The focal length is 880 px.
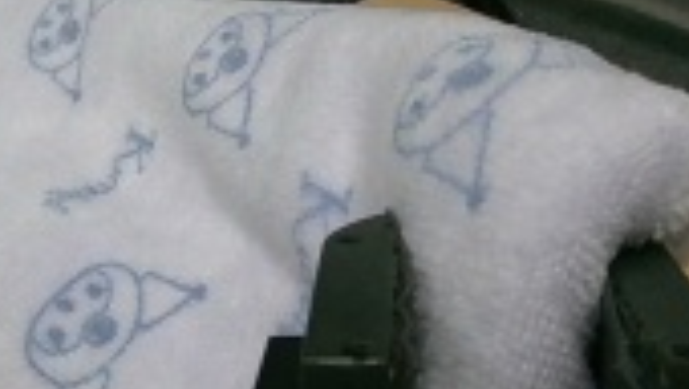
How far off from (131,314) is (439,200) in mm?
50

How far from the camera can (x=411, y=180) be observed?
3.97 inches

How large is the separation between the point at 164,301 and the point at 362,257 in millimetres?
40

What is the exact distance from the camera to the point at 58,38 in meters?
0.182

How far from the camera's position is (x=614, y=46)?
1.429 meters

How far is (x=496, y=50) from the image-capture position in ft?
0.356

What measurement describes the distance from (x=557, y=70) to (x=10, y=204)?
0.317 feet

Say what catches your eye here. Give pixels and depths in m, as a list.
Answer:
- towel (38, 277): 0.134 m

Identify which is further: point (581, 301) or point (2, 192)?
point (2, 192)

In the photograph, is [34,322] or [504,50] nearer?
[504,50]

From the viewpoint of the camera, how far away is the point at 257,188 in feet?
0.423

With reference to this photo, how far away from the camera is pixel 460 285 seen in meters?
0.092

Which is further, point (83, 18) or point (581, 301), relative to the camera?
point (83, 18)

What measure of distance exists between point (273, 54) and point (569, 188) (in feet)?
0.234

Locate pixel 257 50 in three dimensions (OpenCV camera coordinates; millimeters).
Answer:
(-14, -24, 151)

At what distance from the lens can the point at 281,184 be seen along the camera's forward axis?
125mm

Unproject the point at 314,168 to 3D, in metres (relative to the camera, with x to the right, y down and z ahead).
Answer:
(-0.004, -0.004, 0.123)

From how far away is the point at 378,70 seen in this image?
126mm
